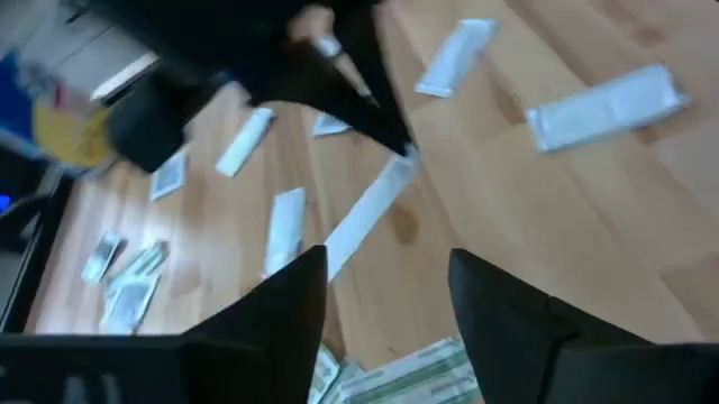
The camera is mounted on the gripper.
- If the thin white packet near (635, 100) tows the thin white strip wrapper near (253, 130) behind it, which way is the pair heading in the image, right or left?
- Right.
- Would moving the gripper rightward in the image take it from the thin white packet near (635, 100) toward the thin white strip wrapper?
- No.
- Suppose a leash fixed at the camera lets a toy go as far as the thin white strip wrapper at most. Could the toy get to the thin white packet near (635, 100)?
- Yes.
